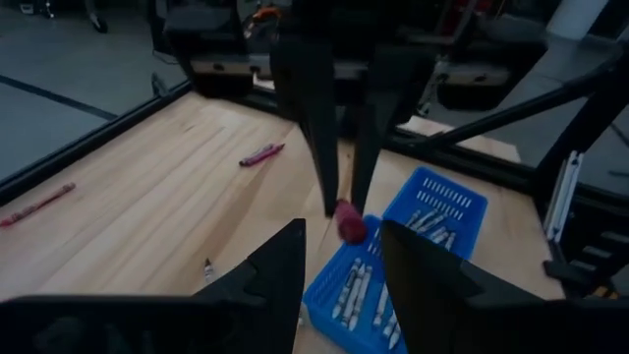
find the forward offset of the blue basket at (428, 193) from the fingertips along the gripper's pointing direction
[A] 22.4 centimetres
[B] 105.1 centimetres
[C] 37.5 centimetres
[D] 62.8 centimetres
C
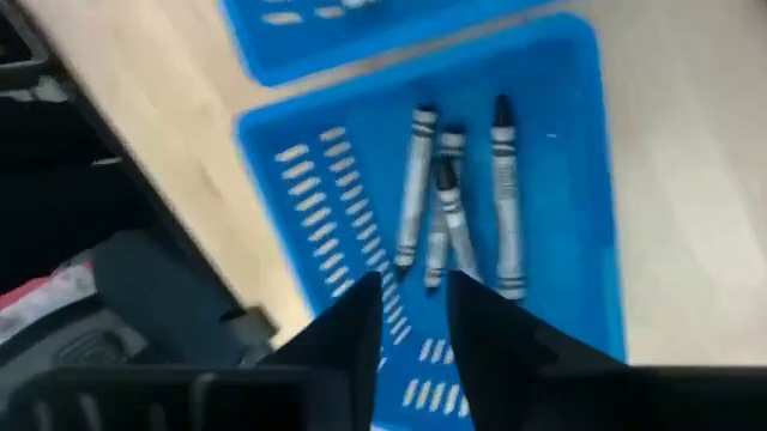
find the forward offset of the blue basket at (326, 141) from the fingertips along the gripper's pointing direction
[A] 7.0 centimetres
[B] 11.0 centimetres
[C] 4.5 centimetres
A
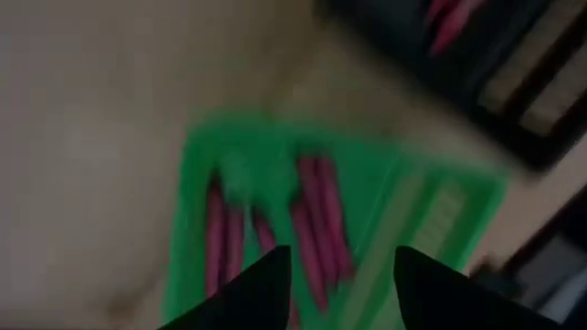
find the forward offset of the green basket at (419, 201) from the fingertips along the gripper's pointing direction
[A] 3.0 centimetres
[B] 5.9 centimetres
B
